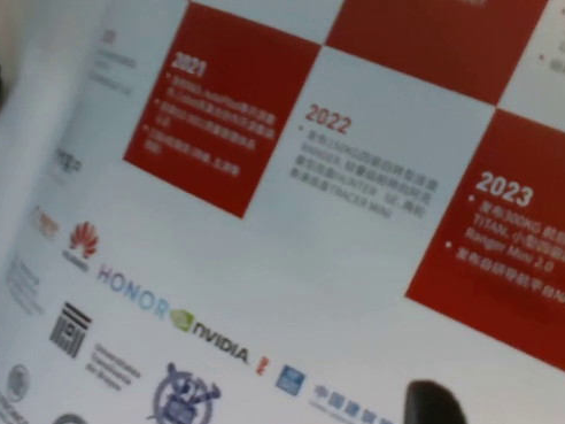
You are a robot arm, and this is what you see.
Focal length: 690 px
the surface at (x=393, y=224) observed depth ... 0.161 m.
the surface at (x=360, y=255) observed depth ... 0.163 m.
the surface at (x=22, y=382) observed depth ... 0.199 m.
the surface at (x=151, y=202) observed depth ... 0.187 m.
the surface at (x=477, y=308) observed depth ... 0.153 m.
